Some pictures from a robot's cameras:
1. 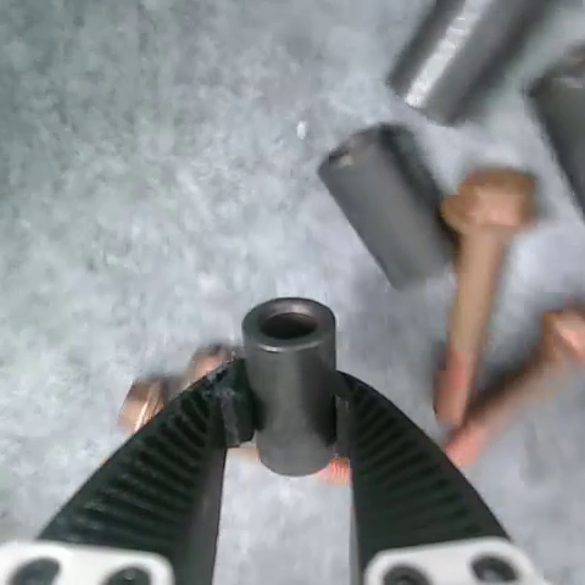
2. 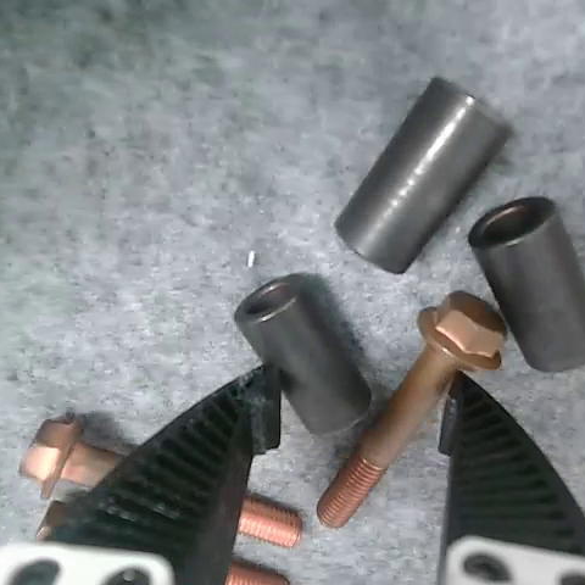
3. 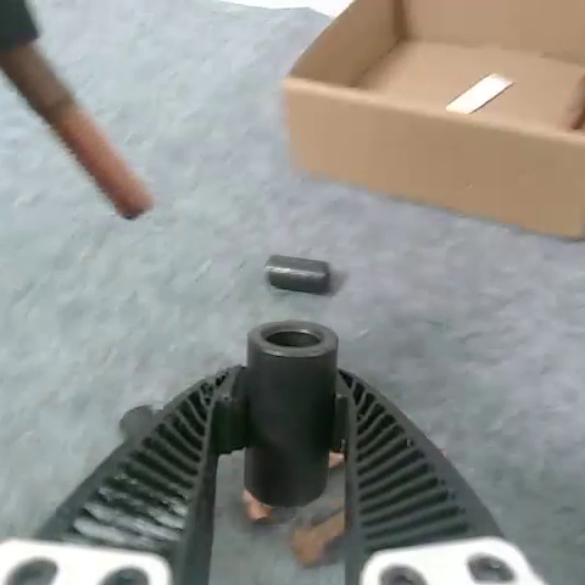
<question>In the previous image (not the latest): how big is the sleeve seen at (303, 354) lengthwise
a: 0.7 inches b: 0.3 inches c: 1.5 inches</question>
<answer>c</answer>
